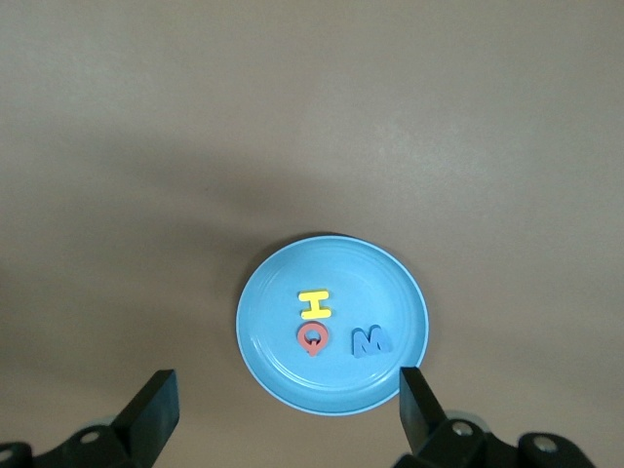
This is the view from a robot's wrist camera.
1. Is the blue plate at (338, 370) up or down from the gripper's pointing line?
Down.
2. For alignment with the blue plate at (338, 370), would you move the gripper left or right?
Right.
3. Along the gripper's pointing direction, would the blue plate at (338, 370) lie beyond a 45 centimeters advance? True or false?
False.
